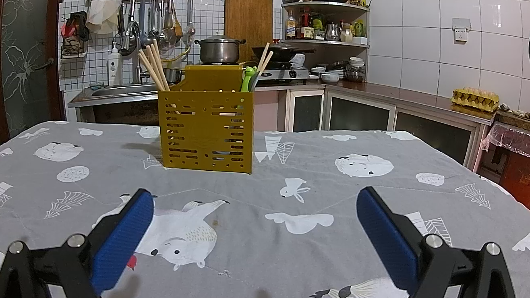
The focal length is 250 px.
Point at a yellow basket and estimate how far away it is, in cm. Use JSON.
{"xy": [207, 127], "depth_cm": 38.0}
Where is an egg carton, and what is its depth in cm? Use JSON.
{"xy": [459, 94], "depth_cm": 105.5}
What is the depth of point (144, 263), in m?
0.186
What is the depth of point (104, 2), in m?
1.198
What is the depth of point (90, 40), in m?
1.323
